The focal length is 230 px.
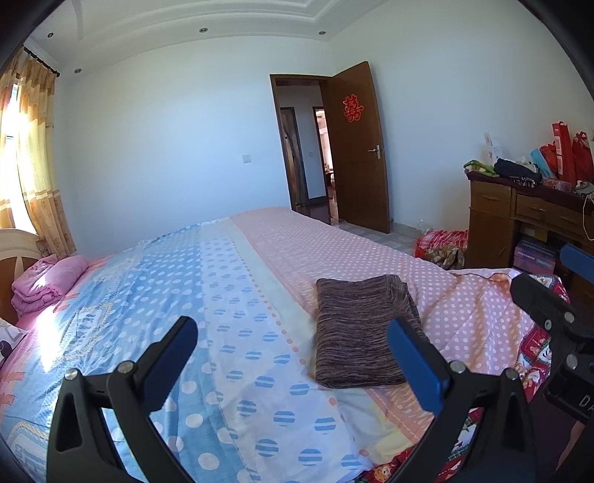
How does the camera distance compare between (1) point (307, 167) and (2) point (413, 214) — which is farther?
(1) point (307, 167)

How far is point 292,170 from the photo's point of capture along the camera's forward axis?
13.687ft

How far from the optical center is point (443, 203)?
171.8 centimetres

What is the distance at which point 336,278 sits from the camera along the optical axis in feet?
1.959

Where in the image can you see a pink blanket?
(48, 278)

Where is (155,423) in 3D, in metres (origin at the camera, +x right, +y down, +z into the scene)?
(-0.218, 0.274, 0.241)

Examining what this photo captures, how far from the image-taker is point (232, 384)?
0.327 meters

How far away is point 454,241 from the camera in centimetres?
141.3

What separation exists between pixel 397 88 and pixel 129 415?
8.465ft

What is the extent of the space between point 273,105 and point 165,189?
60.62 inches

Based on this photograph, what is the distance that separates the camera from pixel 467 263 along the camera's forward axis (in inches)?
45.66

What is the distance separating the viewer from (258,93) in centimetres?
213.5

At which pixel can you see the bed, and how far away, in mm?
[259, 260], 794 mm

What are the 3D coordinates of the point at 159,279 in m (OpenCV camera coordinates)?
(-0.499, 0.099, 0.764)

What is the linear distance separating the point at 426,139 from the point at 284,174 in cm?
161.4

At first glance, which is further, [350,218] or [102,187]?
[350,218]

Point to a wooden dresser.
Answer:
[491,232]

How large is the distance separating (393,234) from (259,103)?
214.9 cm

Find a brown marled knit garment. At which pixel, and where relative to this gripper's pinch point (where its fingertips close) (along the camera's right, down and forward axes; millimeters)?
(362, 334), offset (123, 102, 228)

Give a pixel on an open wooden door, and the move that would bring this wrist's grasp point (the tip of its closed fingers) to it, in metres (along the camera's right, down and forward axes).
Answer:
[356,148], offset (0.790, -1.285, 2.296)

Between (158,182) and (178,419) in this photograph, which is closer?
(178,419)

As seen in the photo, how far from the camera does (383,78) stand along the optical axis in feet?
5.617
